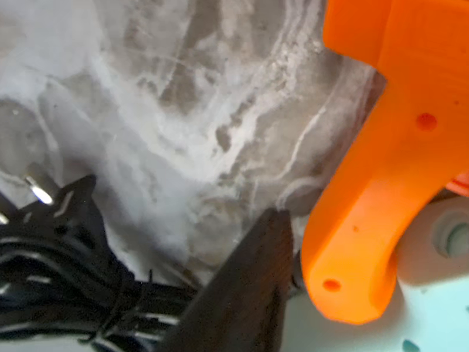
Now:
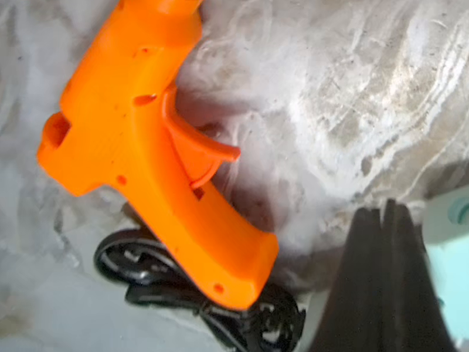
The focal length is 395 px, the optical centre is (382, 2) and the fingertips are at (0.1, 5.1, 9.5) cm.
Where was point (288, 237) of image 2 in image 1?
[155, 230]
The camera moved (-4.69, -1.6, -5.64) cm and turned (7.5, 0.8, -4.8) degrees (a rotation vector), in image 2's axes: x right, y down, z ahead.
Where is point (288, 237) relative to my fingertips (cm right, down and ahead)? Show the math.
In image 1: (155, 230)
Lens distortion: small
With the camera's turn undone = (155, 230) rotated by (-7.5, -0.8, 4.8) degrees = (105, 285)
Shift in x = 105 - 288 = -183 px
Pixels from centre = 105 - 382 = -277 px
Depth = (focal length · move right - pixels from centre · move ahead) / shift = (395 · (-4.69) - (-277) · (-5.64)) / (-183) = (-1852.55 - 1562.28) / (-183) = -3414.83 / (-183) = 18.7 cm
Right of the camera ≈ -4.5 cm
Down from the camera ≈ 10.4 cm
From the fingertips = (right, down, depth) - fingertips = (-4.5, 10.4, 18.7) - (0.1, 5.1, 9.5) = (-4.6, 5.3, 9.2) cm
Between the fingers? no
